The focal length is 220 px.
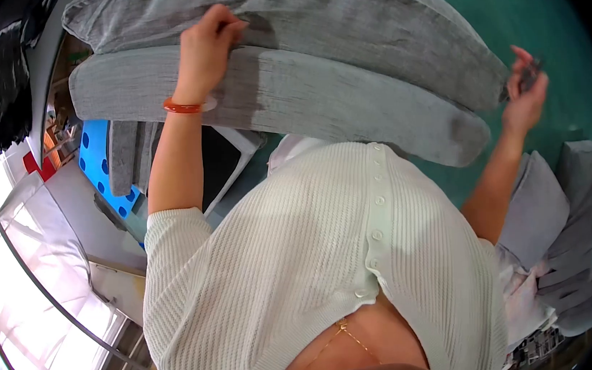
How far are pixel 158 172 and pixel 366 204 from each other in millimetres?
258

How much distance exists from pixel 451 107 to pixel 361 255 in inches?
12.72

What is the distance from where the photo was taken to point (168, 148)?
244 mm

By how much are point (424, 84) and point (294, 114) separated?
22.6 cm

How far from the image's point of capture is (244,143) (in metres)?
1.09

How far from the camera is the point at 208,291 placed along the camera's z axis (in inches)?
6.26

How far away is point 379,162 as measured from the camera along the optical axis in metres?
0.27

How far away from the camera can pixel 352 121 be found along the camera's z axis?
326mm

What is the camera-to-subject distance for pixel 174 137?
0.24 metres

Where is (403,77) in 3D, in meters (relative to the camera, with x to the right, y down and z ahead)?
(0.173, -0.173, 0.296)

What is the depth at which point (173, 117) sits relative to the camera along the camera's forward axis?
233 mm

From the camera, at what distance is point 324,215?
205 millimetres

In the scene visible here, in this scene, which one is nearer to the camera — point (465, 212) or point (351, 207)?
point (351, 207)

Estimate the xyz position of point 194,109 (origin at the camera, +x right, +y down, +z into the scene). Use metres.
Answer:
(-0.120, -0.092, 0.235)

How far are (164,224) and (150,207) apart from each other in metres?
0.06

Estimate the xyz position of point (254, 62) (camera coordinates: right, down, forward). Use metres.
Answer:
(-0.053, -0.161, 0.256)

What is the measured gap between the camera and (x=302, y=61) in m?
0.26

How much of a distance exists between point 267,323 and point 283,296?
2.5cm

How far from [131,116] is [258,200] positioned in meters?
0.28
